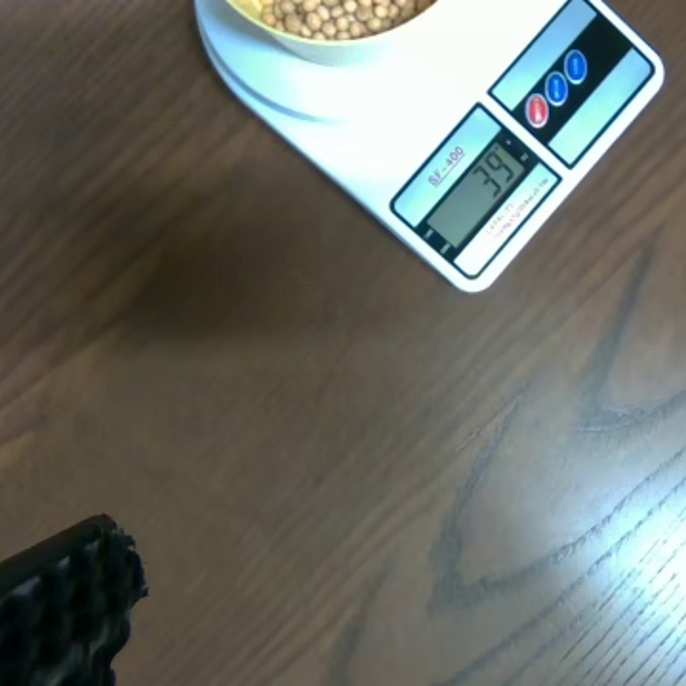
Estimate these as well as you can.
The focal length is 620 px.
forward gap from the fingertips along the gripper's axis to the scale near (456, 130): 24.1 centimeters.
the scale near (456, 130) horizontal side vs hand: Right.
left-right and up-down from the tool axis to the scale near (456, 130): Right 1.3 centimeters, up 3.4 centimeters.
